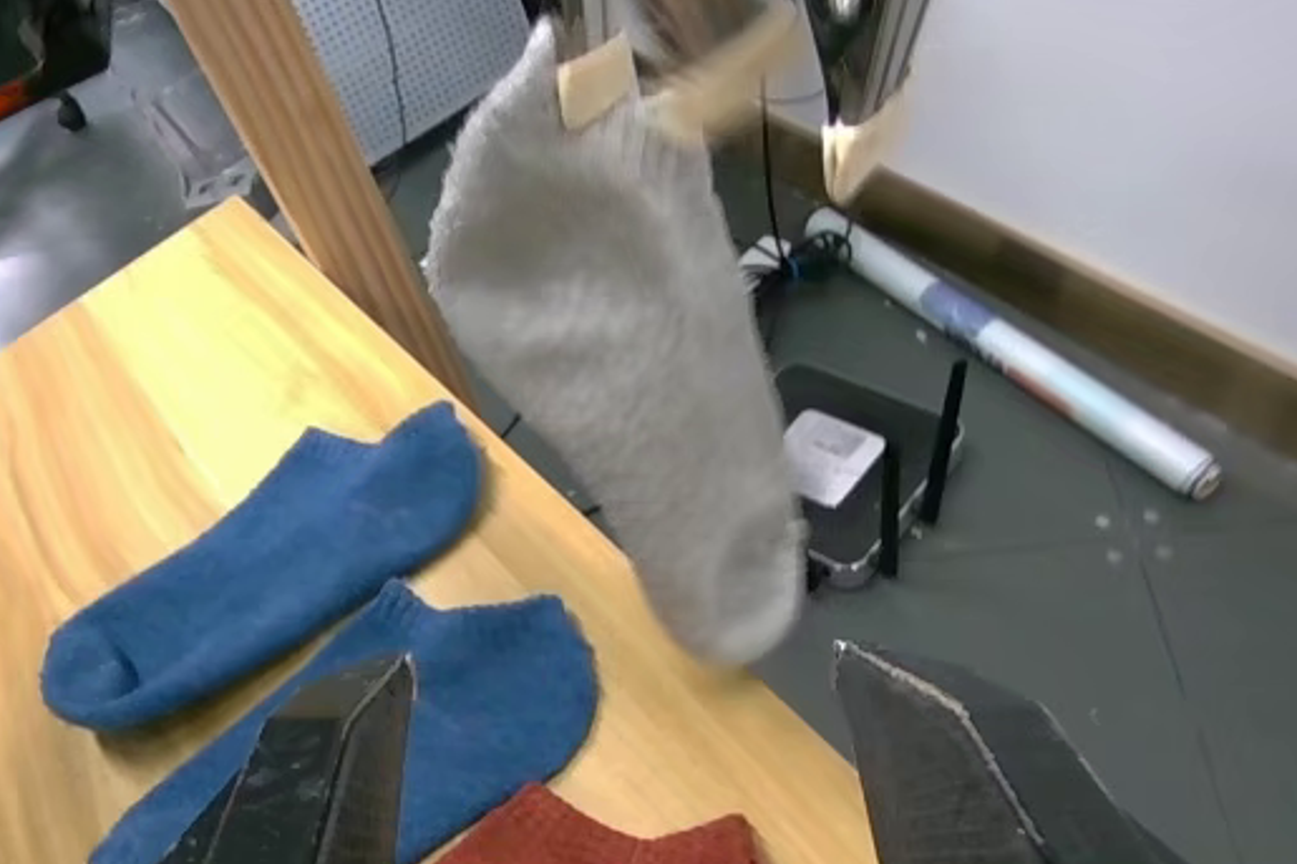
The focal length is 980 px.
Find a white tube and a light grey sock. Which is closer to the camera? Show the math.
White tube: at (1048, 376), depth: about 100.6 cm
Light grey sock: at (583, 265), depth: about 20.6 cm
Compare the depths: 20.6 < 100.6
Answer: light grey sock
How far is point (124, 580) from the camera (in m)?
0.399
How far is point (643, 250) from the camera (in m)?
0.203
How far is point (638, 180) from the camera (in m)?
0.191
